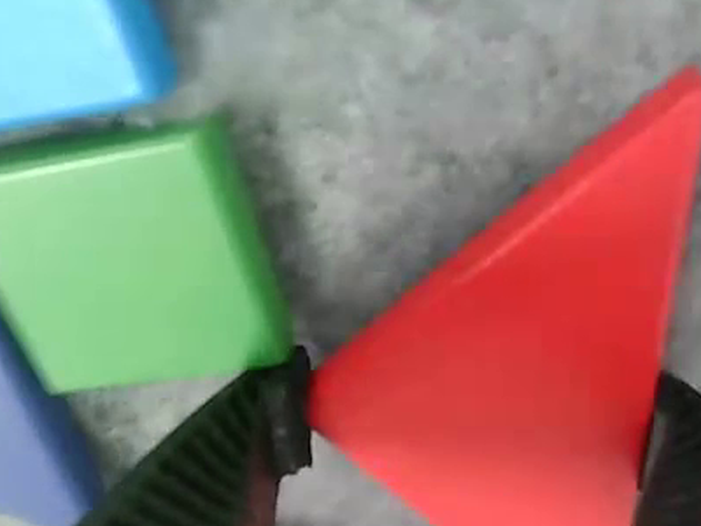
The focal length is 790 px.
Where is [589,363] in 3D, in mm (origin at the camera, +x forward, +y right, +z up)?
(104, 32, -13)

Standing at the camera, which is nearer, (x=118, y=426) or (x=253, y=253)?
(x=253, y=253)

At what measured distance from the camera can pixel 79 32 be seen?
9.1 centimetres

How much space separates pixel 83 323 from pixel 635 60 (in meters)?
0.08

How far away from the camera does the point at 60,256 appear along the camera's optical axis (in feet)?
0.35

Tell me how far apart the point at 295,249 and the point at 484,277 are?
0.098 ft

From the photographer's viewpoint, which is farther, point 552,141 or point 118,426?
point 118,426

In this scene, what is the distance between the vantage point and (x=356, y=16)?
9.8 cm

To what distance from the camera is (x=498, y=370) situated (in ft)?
0.35

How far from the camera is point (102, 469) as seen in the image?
5.42 inches

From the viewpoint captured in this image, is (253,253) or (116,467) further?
(116,467)

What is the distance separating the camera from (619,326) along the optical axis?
0.331 feet

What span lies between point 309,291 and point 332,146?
0.077ft

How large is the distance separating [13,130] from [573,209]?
7.4 centimetres

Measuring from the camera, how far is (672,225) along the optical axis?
3.70 inches

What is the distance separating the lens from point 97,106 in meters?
0.10

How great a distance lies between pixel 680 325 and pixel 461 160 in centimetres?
4.0

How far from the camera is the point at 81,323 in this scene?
0.11 metres

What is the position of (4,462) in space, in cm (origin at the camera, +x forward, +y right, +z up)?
(12.6, -5.3, -3.0)

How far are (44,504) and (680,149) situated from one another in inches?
4.22

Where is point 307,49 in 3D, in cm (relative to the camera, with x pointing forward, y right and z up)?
(10.1, -0.5, 2.7)
